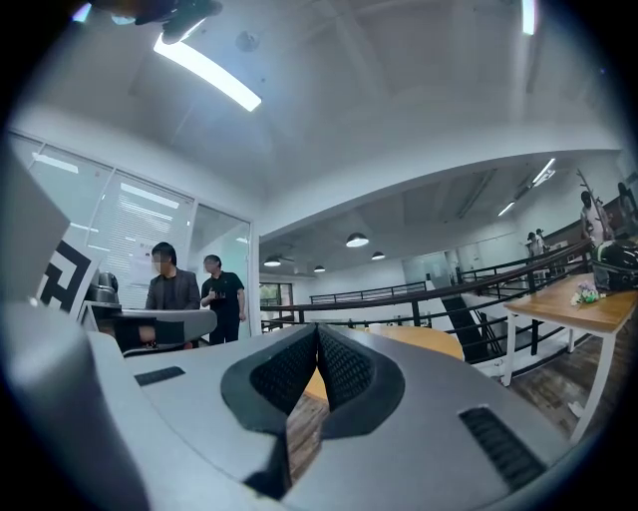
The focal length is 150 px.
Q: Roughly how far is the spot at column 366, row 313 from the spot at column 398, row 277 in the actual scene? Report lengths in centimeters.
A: 217.8 cm
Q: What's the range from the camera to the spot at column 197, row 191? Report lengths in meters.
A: 1.634 m
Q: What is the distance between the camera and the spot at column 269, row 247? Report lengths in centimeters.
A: 566.3 cm
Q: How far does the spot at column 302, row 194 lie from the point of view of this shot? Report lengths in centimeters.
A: 215.8 cm
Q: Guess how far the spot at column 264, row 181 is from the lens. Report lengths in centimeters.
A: 272.6 cm
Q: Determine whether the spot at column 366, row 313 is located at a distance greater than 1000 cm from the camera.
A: no
